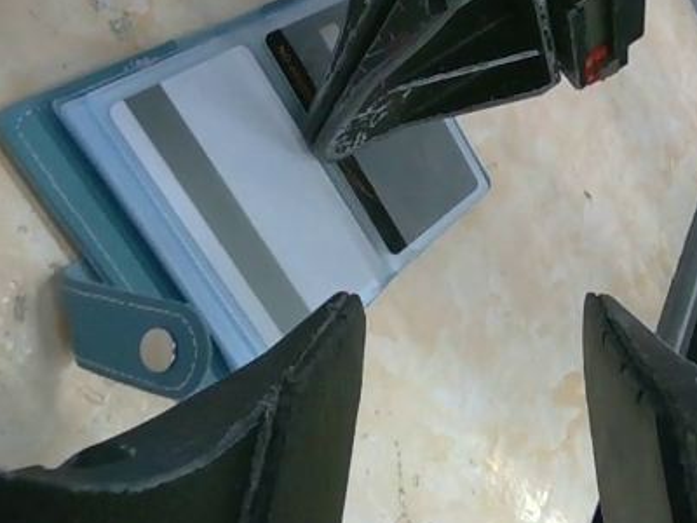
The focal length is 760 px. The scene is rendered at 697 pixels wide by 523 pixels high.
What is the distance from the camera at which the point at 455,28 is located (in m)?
0.20

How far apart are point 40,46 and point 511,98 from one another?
0.14m

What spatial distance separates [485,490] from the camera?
0.930ft

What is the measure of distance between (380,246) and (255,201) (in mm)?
49

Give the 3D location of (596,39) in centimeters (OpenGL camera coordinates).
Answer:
(7.0, 6.2, -20.0)

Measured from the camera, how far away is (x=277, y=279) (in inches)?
9.02

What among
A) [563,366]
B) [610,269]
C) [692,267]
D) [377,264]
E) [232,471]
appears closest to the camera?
[232,471]

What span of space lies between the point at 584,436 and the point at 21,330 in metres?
0.24

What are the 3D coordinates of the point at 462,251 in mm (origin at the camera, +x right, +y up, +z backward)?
(47, 4, -305)

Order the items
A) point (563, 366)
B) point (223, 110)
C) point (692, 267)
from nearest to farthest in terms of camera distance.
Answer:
point (223, 110) < point (563, 366) < point (692, 267)

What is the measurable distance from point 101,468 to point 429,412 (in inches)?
8.36

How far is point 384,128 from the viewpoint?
0.24 meters

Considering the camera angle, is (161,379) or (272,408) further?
(161,379)

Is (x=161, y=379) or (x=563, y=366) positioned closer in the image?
(x=161, y=379)

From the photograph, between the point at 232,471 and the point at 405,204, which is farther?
the point at 405,204

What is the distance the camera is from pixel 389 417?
26.2cm

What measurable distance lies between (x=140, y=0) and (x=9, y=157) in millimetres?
67

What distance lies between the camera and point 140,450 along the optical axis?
78 millimetres

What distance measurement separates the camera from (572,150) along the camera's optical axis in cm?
37.9

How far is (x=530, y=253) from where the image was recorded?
33.6 centimetres

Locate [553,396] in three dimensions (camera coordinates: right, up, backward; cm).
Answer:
(9.0, -5.9, -32.3)

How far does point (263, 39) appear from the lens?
0.24 m
